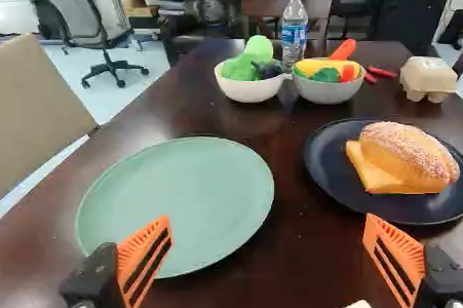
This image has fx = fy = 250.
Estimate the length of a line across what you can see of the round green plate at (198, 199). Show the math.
Actual size ~ 25.2 cm
Opposite edges: (78, 240), (271, 175)
Size in pixels = sqrt((271 - 78)**2 + (240 - 175)**2) = 204 px
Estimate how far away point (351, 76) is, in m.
0.509
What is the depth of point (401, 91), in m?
0.620
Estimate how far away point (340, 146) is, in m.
0.433
